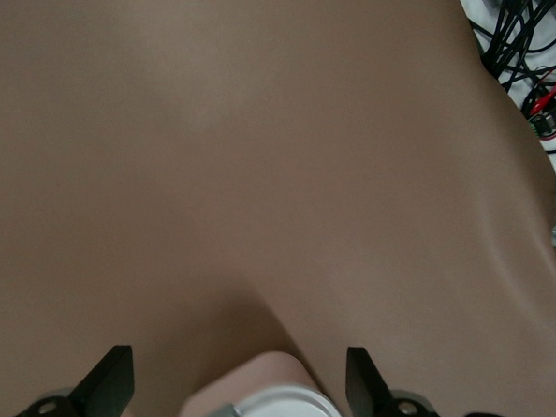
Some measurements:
### Along the gripper's pointing direction, would the box near (269, 412) lie beyond a 5 inches advance?
yes

### What translation, sideways and vertical only, points the jaws at the box near (269, 412)? Round it. Answer in a sentence.
It needs 1 inch right and 5 inches down.

